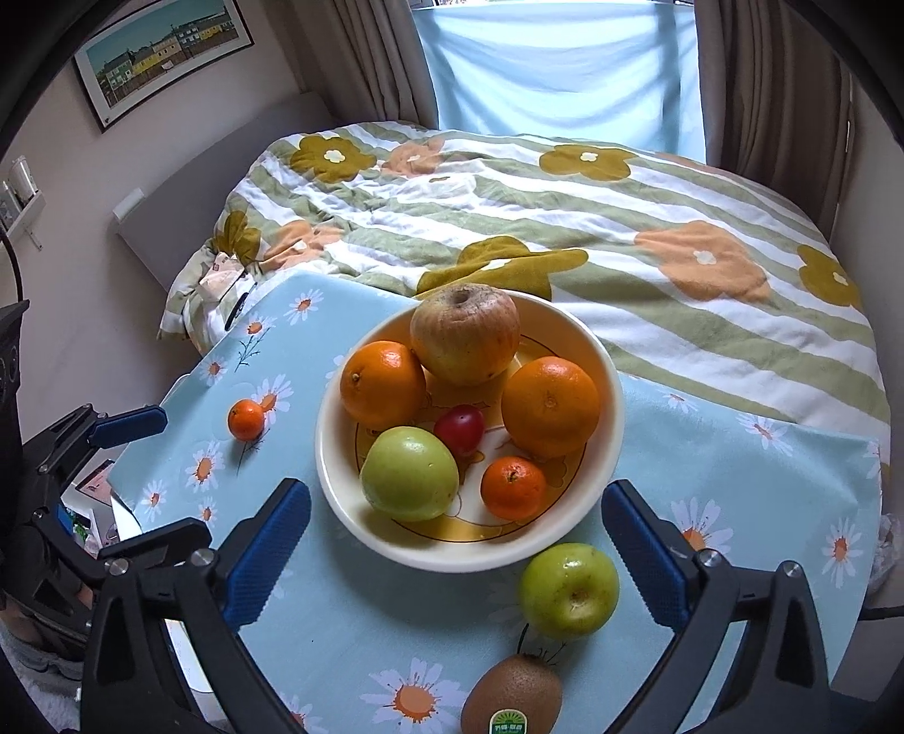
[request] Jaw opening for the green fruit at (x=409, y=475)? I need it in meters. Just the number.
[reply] 0.051
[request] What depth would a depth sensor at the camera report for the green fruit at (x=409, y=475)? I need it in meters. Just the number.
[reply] 0.171
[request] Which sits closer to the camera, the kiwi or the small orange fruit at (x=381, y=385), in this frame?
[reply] kiwi
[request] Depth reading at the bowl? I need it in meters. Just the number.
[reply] 0.188
